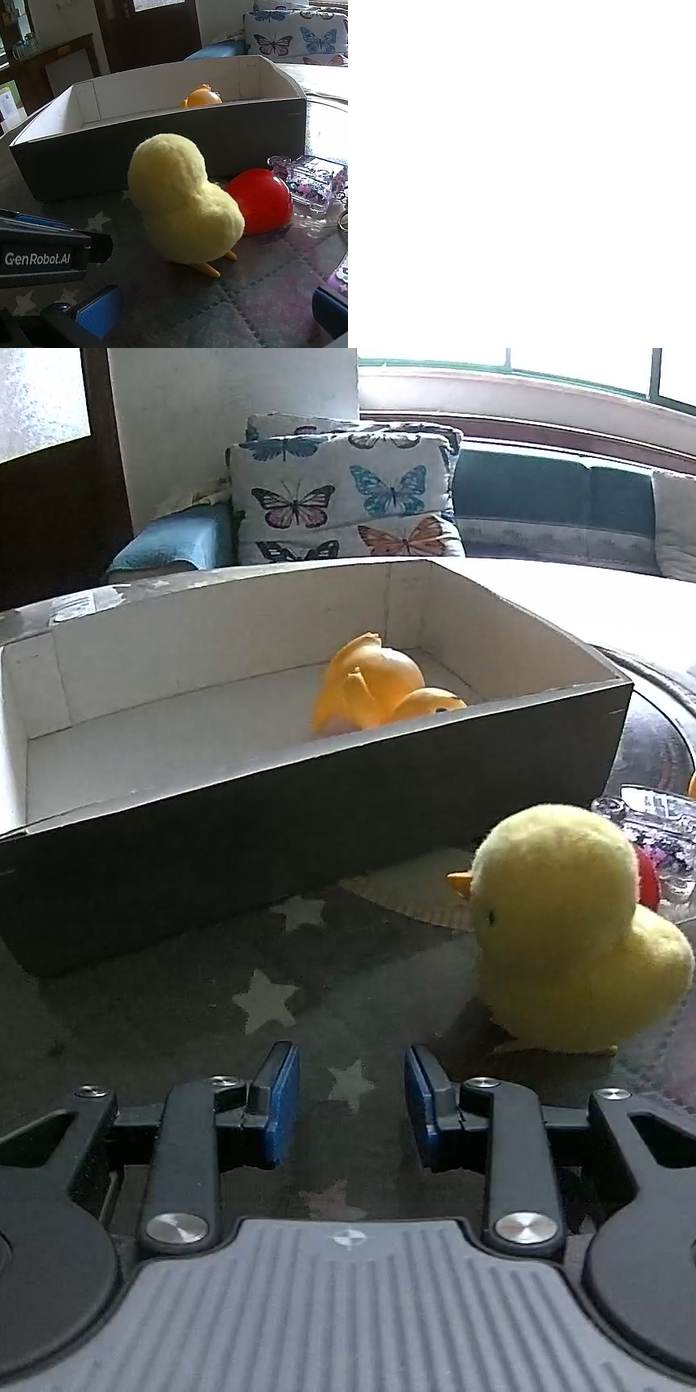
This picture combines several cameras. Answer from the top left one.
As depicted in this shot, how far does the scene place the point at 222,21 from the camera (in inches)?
74.19

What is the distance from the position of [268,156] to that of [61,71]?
9.360 ft

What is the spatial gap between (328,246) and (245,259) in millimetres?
59

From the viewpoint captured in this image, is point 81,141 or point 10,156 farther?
point 10,156

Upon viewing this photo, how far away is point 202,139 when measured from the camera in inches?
9.74

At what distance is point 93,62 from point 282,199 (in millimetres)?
2631

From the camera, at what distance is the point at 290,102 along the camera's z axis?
0.225 metres

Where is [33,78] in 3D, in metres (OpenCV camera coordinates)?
(-1.445, -1.002, 2.655)

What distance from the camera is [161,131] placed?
24.3cm

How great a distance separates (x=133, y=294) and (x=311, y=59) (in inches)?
63.54

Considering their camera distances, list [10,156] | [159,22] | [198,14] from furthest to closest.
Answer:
[159,22]
[198,14]
[10,156]

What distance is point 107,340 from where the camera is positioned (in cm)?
15.5

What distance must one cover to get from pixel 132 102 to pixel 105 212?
0.713 feet

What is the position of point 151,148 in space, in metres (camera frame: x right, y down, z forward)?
(-0.012, -0.014, 0.161)

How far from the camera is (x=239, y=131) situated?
24.2cm

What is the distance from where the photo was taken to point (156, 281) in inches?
7.35

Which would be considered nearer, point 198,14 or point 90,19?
point 198,14

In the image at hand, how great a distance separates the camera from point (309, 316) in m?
0.138

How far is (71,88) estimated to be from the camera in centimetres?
40.5

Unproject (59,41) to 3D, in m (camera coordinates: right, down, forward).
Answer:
(-1.119, -1.290, 2.458)

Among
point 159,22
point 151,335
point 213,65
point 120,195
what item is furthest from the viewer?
point 159,22

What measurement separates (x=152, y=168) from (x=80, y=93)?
314 mm

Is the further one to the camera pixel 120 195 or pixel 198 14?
pixel 198 14
